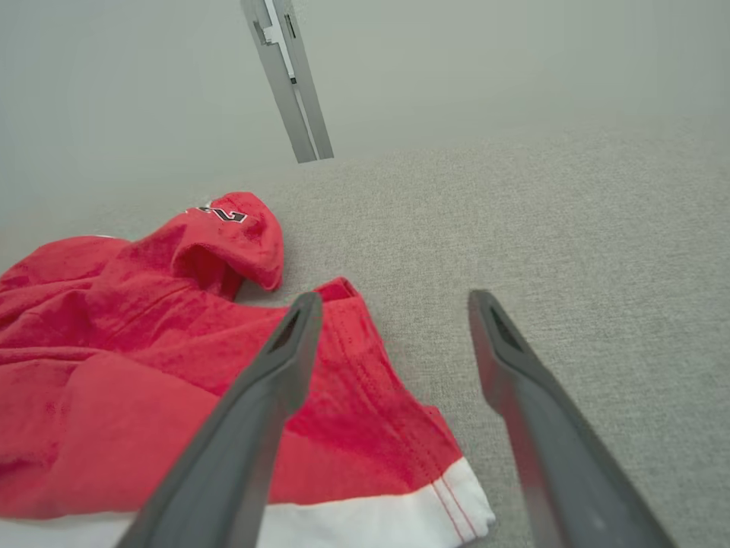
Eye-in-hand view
Does the garment at pixel 123,365 lie beyond 80mm of the camera? (yes/no)
yes

what is distance of the surface at 727,348 to the camera
Measure in millimetres.
163

how far away is the surface at 727,348 from the garment at pixel 123,365
Measure in millimetres.
282

Report the depth value at the surface at 437,242. Measure in millimetres.
261

how far away is the surface at 214,132 from the camera in this shot
Measure in millimetres.
751

For this image, determine the depth of the surface at 609,286. Measure in millimetres.
203

I'm trying to tell which is farther from the camera, the surface at 528,242 or the surface at 403,141.
surface at 403,141

